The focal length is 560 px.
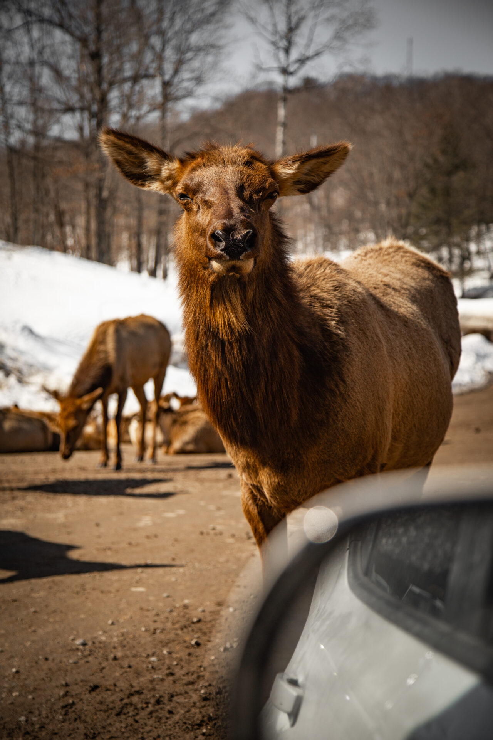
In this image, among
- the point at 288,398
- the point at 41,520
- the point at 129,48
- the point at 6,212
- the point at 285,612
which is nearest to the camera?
the point at 285,612

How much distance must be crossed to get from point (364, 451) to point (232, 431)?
759mm

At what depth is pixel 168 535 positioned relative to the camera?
609cm

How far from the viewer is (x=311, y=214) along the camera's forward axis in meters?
43.1

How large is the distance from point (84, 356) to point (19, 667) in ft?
26.1

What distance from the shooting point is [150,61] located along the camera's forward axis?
2502 centimetres

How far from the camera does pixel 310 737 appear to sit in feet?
4.04

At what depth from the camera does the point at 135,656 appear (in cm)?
353

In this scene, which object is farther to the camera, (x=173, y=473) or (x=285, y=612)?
(x=173, y=473)

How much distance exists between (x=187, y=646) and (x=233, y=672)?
7.03 feet

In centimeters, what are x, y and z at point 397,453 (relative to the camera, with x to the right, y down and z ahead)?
(104, 58, 387)

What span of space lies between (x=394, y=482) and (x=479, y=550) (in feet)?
7.23

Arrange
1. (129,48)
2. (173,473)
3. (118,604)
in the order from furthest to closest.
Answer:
(129,48) → (173,473) → (118,604)

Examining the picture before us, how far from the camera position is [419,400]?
4.08 m

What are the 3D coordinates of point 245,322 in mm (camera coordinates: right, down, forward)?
(-5, -253, 2996)

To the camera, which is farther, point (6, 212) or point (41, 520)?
point (6, 212)

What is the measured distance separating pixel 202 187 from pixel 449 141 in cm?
3285

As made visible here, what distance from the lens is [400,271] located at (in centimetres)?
511

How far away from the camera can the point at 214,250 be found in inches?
108

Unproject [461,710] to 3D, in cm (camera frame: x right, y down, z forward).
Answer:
(37, 59, 97)

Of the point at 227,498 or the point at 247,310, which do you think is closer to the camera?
the point at 247,310

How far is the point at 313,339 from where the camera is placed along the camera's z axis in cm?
325

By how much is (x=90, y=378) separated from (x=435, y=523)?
9.53 m
